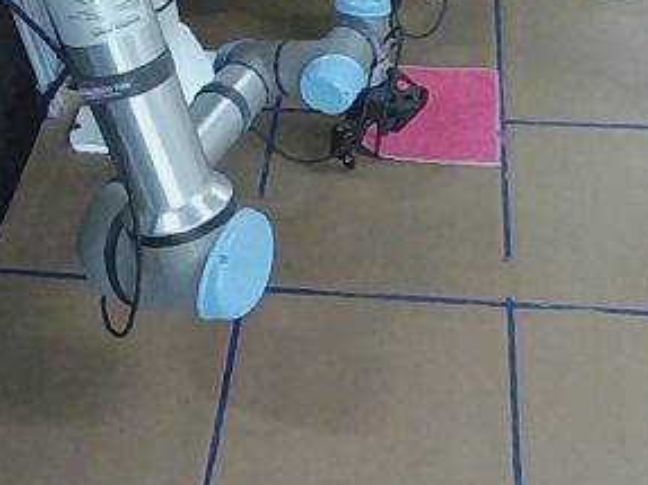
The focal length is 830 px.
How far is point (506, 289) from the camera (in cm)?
125.4
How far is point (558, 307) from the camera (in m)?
1.23
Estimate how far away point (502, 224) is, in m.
1.33
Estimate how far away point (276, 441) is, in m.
1.11
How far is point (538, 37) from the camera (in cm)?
159.7
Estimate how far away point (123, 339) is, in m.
1.20
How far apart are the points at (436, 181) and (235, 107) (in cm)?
42.2
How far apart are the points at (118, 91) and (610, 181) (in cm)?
92.2
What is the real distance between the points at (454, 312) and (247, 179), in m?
0.42
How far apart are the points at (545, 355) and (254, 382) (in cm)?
41.5
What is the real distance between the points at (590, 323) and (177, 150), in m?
0.70
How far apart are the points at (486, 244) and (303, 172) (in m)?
0.33
